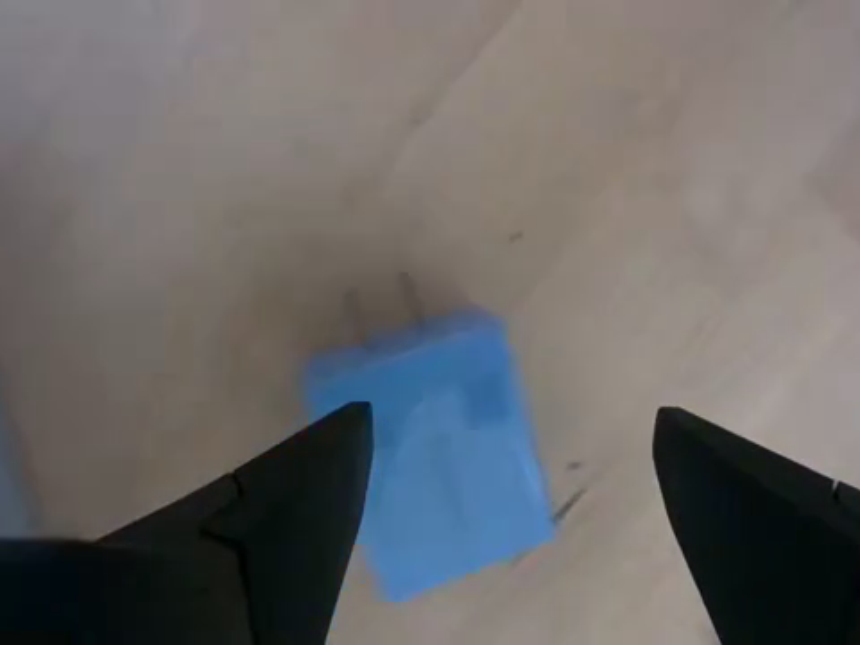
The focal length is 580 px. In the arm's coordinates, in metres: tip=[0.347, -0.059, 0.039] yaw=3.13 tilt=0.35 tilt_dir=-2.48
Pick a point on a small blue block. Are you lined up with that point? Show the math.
Small blue block: at (436, 447)
Spot straight below the gripper: (482, 405)
Gap right in the image ~ -0.011 m
Gap up in the image ~ -0.008 m
Image right, in the arm's axes = (cos(yaw), sin(yaw)) = (cos(3.13), sin(3.13)) = (-1.000, 0.012)
Image up, in the arm's axes = (-sin(yaw), cos(yaw)) = (-0.012, -1.000)
Move = gap right * image right + gap up * image up = -0.011 * (-1.000, 0.012) + (-0.008) * (-0.012, -1.000) = (0.011, 0.008) m
Target = tip + move = (0.347, -0.059) + (0.011, 0.008) = (0.358, -0.051) m
Length of the move = sqrt(0.011**2 + 0.008**2) = 0.014 m
Lined up (within 0.02 m)? 0.014 < 0.02, so yes
